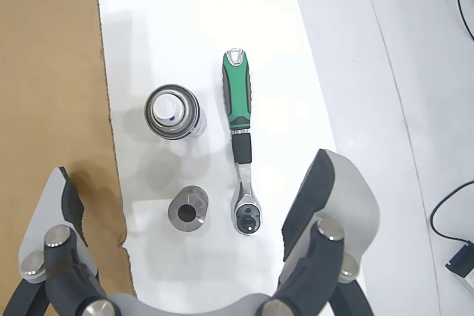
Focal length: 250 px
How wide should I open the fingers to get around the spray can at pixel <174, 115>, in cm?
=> 4.5cm, roughly.
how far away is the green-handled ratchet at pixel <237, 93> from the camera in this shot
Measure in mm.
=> 251mm or so.
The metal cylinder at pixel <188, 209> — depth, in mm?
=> 238mm.
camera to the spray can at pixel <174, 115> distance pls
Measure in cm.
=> It's about 18.1cm away.
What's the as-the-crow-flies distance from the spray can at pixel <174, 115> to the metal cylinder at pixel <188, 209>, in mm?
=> Approximately 101mm.
